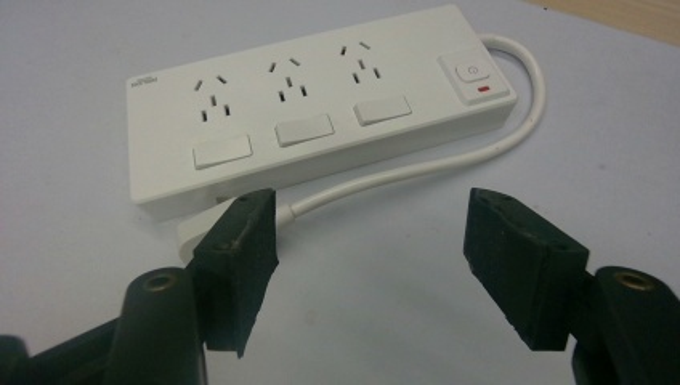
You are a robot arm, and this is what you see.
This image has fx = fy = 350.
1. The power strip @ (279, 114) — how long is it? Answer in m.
Roughly 0.212 m
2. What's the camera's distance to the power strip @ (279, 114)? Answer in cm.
Roughly 19.3 cm
